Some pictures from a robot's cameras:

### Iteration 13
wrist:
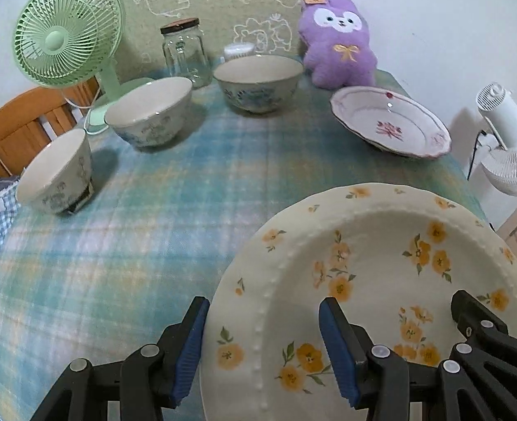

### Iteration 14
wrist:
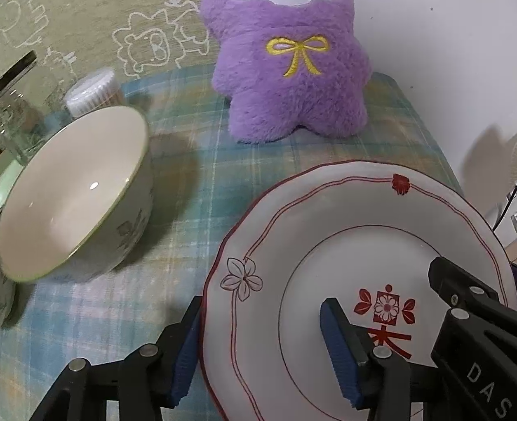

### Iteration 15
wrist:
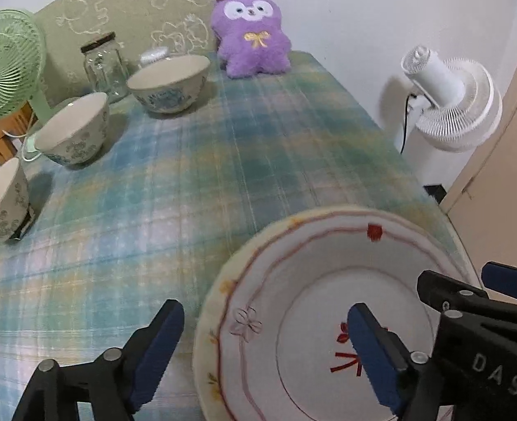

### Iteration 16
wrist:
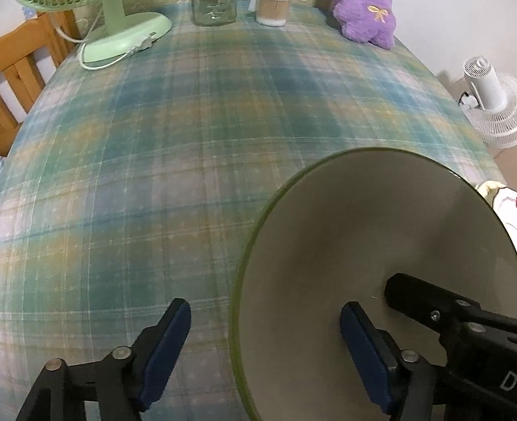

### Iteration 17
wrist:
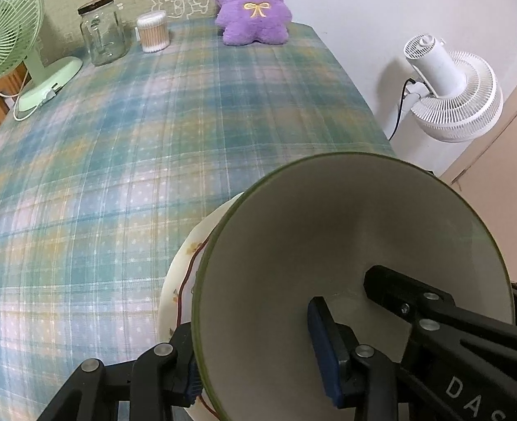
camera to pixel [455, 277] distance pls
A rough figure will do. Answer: 90 millimetres
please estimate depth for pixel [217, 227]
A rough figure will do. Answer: 82 millimetres
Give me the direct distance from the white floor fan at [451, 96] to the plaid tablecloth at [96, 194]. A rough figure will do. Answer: 703 millimetres
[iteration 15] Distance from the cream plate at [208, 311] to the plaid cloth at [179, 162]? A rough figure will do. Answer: 192 millimetres
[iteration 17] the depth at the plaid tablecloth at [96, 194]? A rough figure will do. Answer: 226 millimetres
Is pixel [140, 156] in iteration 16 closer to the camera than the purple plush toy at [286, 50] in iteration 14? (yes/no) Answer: no
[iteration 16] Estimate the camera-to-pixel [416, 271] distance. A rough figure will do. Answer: 112 millimetres
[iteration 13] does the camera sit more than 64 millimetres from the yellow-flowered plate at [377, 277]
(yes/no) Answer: yes
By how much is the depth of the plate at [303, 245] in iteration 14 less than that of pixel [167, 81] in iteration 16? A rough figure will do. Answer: 120 millimetres
